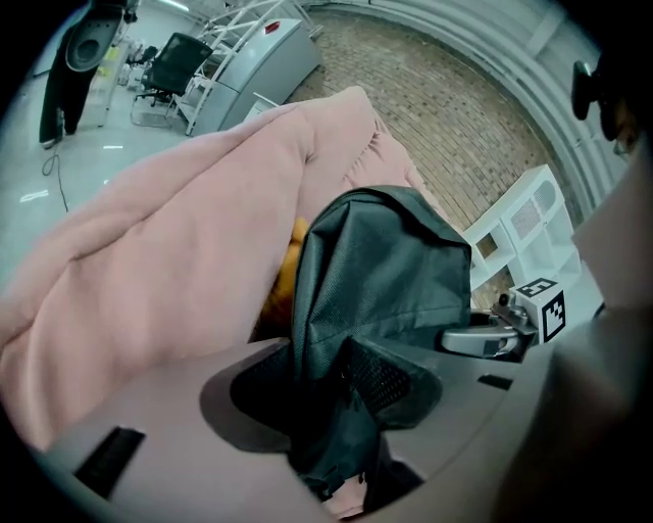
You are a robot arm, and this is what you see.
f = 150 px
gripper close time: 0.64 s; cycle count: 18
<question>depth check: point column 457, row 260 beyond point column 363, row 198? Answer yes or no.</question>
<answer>yes</answer>
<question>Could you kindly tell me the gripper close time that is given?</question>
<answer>The gripper close time is 0.64 s.</answer>
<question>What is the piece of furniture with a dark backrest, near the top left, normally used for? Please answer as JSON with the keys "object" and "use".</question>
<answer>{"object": "office chair", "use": "sitting on"}</answer>
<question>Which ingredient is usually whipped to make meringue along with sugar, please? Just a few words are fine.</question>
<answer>Egg whites</answer>
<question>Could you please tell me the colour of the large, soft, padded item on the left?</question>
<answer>Pale pink</answer>
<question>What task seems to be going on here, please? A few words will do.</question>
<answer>Handling a dark fabric item</answer>
